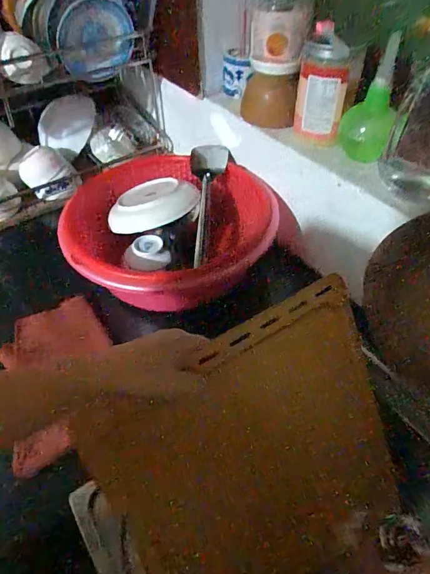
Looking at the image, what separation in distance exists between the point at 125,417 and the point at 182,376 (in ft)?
0.303

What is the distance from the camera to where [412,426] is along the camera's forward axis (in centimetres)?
49.5

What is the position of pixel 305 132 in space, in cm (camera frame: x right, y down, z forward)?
(15.0, -25.5, 64.8)

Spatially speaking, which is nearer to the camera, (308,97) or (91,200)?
(308,97)

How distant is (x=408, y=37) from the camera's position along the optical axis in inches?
19.99

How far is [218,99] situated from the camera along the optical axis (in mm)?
808

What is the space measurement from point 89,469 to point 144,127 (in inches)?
32.39

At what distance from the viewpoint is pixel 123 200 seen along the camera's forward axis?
0.757m

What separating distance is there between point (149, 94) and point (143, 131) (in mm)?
100

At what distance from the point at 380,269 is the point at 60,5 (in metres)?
0.685

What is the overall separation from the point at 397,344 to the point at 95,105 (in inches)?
35.26

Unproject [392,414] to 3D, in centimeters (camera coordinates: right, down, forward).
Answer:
(23.0, 16.5, 50.8)

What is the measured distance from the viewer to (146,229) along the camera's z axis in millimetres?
698

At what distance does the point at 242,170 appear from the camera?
2.510 ft

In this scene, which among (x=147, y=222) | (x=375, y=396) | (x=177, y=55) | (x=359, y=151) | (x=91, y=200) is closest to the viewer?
(x=375, y=396)

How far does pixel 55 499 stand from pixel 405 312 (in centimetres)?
50.1

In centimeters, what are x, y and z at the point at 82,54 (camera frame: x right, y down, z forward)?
(-25.7, -45.3, 76.3)

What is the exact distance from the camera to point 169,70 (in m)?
0.964

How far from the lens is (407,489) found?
18.62 inches

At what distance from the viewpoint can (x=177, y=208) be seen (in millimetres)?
704

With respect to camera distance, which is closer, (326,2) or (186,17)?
(326,2)

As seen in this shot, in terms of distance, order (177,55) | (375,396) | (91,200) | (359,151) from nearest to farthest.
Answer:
(375,396)
(359,151)
(91,200)
(177,55)

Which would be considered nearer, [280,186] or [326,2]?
[326,2]
